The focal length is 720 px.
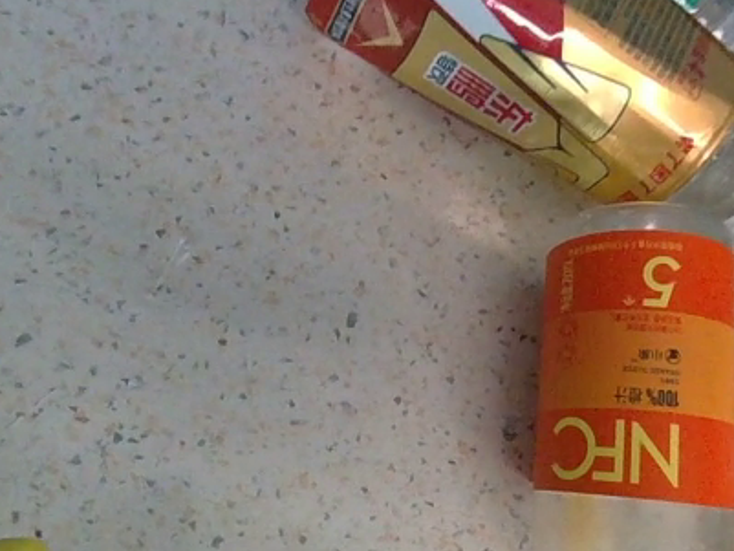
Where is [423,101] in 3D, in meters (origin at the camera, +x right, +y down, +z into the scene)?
(0.021, -0.063, 0.264)

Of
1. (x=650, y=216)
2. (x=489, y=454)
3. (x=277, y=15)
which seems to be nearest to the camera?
(x=650, y=216)

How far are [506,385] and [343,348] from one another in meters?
0.057

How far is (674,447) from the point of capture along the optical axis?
7.14 inches

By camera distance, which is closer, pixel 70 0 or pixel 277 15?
pixel 70 0

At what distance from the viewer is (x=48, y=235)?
21.0 cm

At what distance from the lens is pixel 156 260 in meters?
0.216

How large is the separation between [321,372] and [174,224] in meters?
0.064

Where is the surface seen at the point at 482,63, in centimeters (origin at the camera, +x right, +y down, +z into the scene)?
(3.6, -6.5, 22.2)

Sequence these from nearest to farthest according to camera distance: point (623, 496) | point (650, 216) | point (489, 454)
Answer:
point (623, 496) < point (650, 216) < point (489, 454)

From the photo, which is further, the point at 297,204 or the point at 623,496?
the point at 297,204

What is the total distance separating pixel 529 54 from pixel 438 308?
85mm

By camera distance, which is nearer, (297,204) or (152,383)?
(152,383)

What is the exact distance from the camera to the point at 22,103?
22.0 cm

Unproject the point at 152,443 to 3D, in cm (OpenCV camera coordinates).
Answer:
(-6.0, 4.7, 19.9)

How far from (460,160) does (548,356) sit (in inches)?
3.36

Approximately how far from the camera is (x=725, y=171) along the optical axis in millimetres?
235

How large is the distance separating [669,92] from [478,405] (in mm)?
114

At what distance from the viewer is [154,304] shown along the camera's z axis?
0.696ft

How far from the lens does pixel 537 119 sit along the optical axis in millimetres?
230

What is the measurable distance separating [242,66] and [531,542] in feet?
0.603

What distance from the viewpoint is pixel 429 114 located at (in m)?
0.263

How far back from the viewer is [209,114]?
23.7 cm
